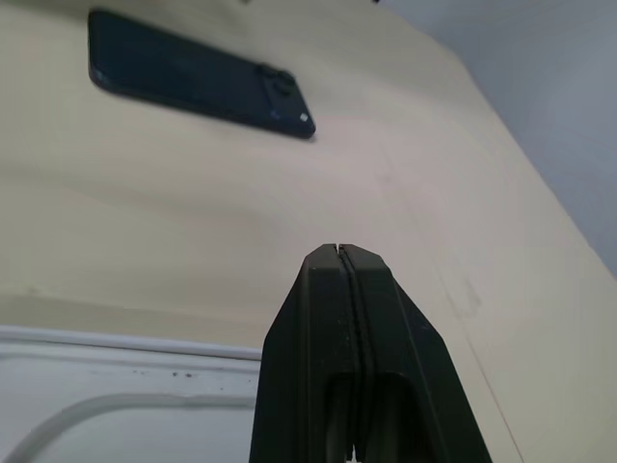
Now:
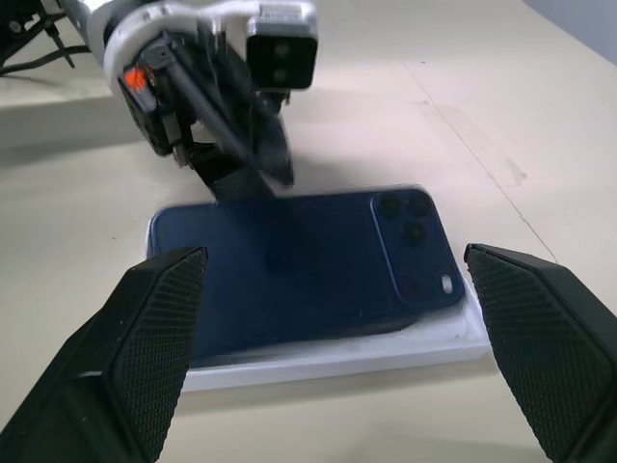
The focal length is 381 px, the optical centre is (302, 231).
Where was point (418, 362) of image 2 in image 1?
out of view
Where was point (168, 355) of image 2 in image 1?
on the gripper
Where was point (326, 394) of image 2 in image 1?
out of view
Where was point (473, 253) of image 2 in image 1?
on the gripper
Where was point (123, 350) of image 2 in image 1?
on the gripper
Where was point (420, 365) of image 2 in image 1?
out of view
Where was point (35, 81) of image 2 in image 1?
out of view
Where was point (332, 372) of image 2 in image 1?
out of view
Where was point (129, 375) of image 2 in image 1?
on the gripper
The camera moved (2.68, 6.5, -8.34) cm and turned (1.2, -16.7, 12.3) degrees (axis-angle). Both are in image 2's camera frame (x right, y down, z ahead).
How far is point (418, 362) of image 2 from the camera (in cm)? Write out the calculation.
Same point in image 1: out of view, so can't triangulate
Estimated depth ~ 20.1 cm
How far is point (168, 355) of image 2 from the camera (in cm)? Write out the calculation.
Same point in image 1: it moves with the camera, so can't triangulate
Estimated depth ~ 7.3 cm
